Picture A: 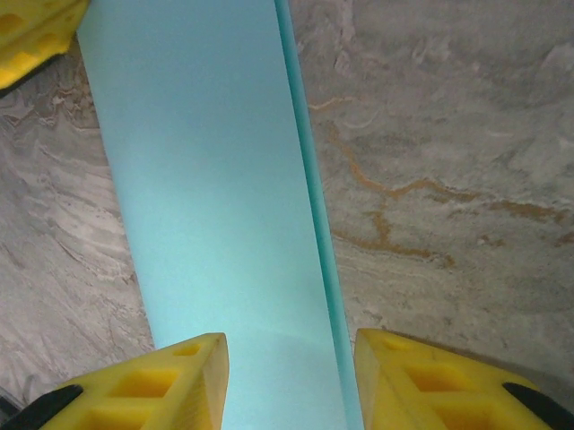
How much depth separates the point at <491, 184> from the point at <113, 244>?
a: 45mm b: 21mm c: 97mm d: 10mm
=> c
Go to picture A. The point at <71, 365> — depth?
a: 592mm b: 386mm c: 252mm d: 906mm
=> c
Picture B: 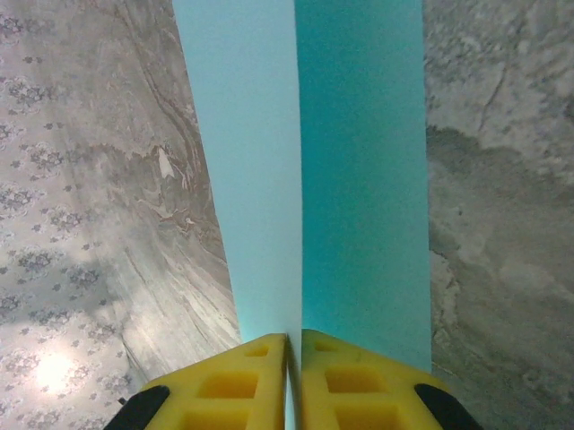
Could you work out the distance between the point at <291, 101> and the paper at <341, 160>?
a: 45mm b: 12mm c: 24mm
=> c
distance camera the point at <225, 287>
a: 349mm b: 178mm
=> b
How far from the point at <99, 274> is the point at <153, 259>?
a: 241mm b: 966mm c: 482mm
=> c
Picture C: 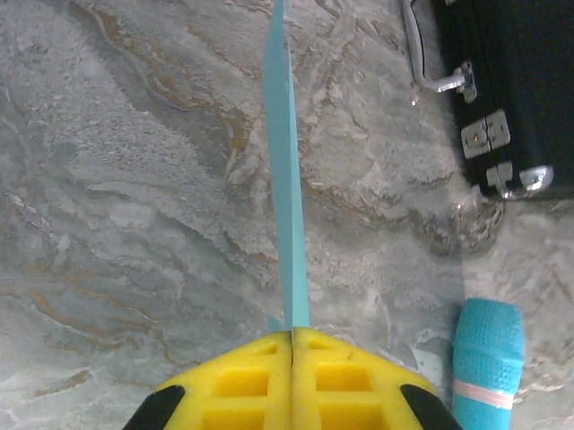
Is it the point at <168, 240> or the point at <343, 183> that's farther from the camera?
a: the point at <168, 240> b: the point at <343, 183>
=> b
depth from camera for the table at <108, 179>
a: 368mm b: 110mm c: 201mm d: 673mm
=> c
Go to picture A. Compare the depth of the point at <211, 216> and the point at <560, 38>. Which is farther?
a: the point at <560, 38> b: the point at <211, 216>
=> b
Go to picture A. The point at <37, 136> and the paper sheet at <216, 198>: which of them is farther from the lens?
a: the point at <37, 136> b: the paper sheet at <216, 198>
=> a
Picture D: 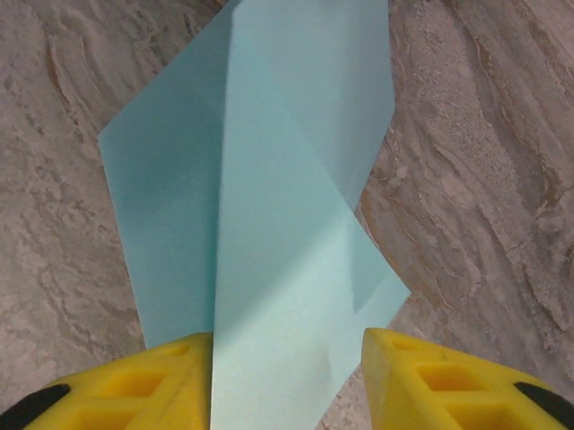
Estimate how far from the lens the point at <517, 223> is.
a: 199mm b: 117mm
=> a
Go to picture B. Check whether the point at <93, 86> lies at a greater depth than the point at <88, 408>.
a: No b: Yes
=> a
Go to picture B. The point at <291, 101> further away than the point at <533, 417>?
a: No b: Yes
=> b
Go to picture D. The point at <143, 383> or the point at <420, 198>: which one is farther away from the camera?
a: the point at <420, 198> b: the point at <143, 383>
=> a
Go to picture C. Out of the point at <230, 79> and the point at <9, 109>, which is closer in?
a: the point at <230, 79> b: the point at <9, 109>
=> b
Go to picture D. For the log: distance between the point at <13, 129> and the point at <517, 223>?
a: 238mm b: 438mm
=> a
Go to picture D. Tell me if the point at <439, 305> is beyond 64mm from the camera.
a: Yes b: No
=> a
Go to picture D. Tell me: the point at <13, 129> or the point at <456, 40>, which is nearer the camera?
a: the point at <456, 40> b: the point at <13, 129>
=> b
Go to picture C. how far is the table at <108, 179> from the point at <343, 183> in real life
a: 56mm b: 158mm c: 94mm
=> b
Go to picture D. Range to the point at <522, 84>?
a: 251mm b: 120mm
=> a
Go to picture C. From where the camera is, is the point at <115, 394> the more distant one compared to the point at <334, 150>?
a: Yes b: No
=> b
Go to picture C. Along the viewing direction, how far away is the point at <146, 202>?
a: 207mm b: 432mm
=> a
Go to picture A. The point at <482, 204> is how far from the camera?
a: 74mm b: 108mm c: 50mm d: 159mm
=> a
